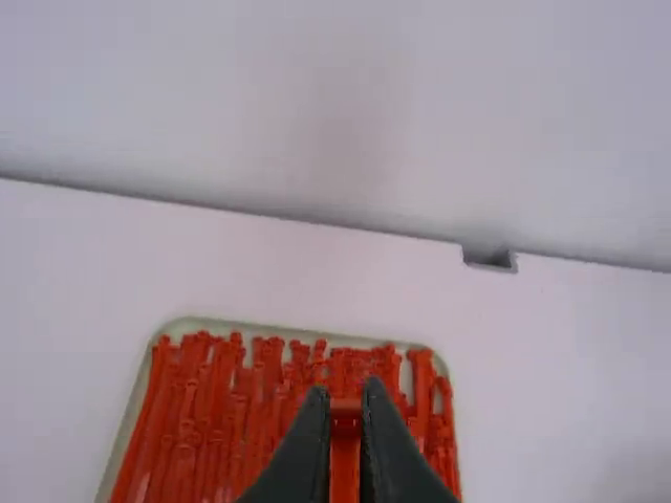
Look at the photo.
Distance between the small grey bracket at (489, 259) and the plain white wall at (336, 94) please Approx. 271mm
From the viewpoint of this shot, is the plain white wall at (336, 94) under 300mm away? True or false? False
Pick the nearer of point (466, 23) and the small grey bracket at (489, 259). Point (466, 23)
Is point (116, 474) more than 100mm from where the picture was taken? True or false? True
From the camera's point of view, is point (174, 152) more than 300mm away? True or false? True
